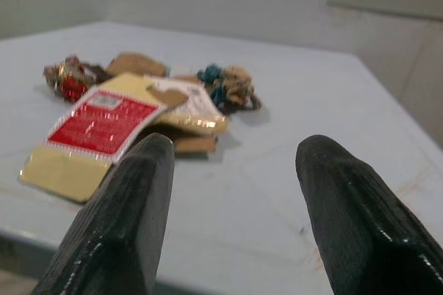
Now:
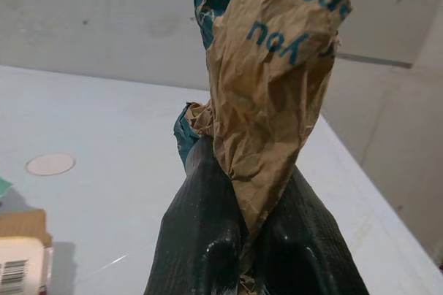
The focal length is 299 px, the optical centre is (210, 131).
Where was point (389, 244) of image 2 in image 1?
[388, 115]
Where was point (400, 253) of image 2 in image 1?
[394, 118]
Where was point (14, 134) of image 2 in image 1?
[150, 55]
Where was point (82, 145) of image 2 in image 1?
[193, 62]
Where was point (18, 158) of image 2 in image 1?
hidden
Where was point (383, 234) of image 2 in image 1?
[386, 112]
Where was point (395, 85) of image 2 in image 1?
[432, 39]
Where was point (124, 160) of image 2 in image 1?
hidden
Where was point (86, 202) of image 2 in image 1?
hidden
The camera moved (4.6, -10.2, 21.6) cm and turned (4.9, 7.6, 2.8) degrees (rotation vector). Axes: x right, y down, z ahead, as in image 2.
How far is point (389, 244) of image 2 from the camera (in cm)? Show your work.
In image 1: (388, 115)
Lens distortion: small
With the camera's turn undone = (388, 115) rotated by (-4.9, -7.6, -2.8) degrees = (337, 134)
Disparity in y = 134 − 244 = -110 px
Pixels from centre = 134 − 131 = 3 px
Depth = (focal length × move down − pixels from centre × move ahead) / disparity = (299 × (-10.2) − 3 × 21.6) / (-110) = (-3049.8 − 64.8) / (-110) = -3114.6 / (-110) = 28.3 cm
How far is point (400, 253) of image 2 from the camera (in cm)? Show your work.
In image 1: (394, 118)
Lens distortion: small
With the camera's turn undone = (394, 118) rotated by (-4.9, -7.6, -2.8) degrees = (343, 136)
Disparity in y = 136 − 253 = -117 px
Pixels from centre = 136 − 131 = 5 px
Depth = (focal length × move down − pixels from centre × move ahead) / disparity = (299 × (-10.2) − 5 × 21.6) / (-117) = (-3049.8 − 108) / (-117) = -3157.8 / (-117) = 27.0 cm
